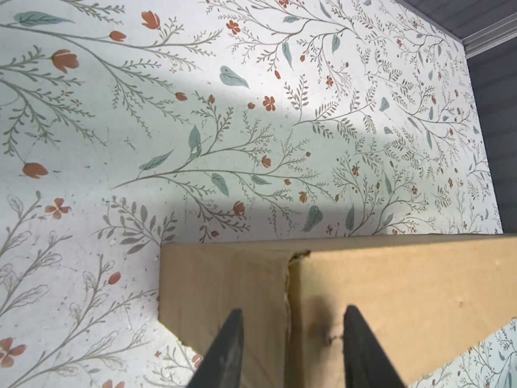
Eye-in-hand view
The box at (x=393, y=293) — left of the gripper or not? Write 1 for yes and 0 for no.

0

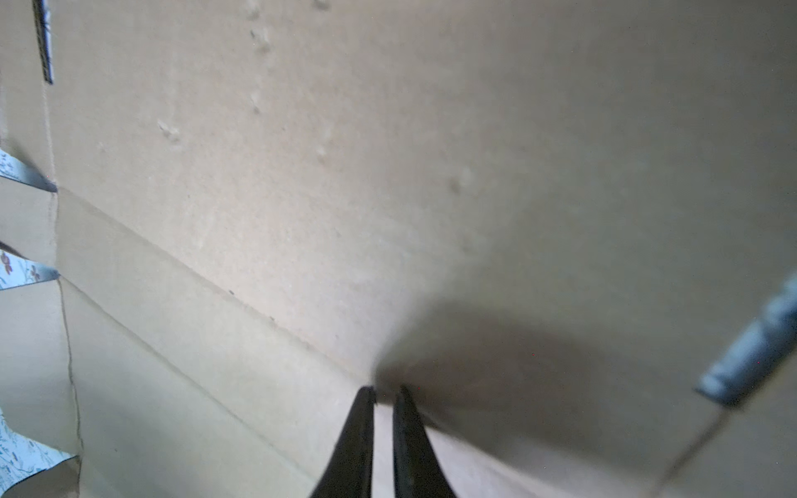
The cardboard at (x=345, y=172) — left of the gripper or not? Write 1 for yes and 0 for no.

1

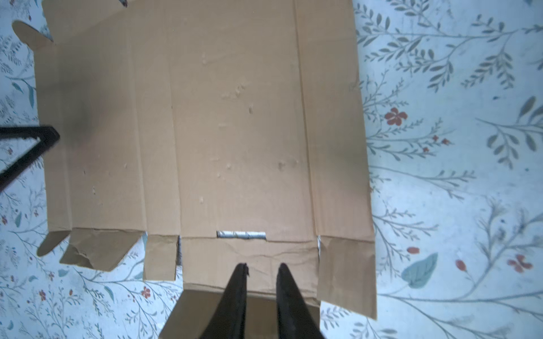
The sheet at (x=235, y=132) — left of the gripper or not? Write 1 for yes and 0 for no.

1

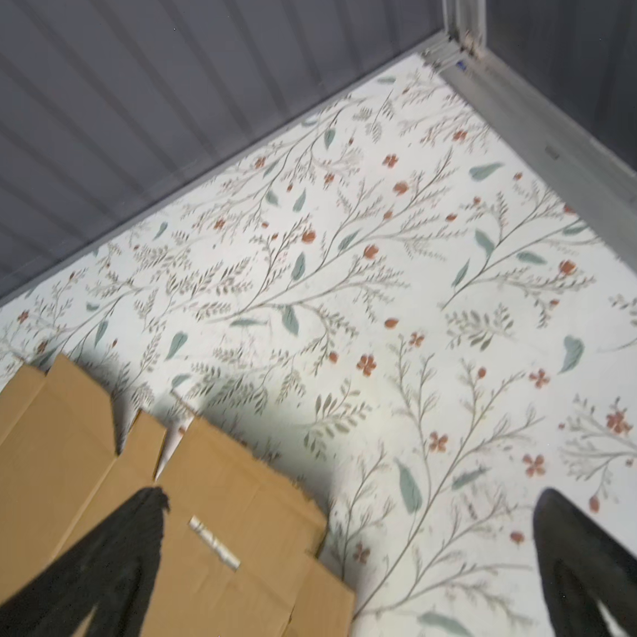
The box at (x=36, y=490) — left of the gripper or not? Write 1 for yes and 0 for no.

1

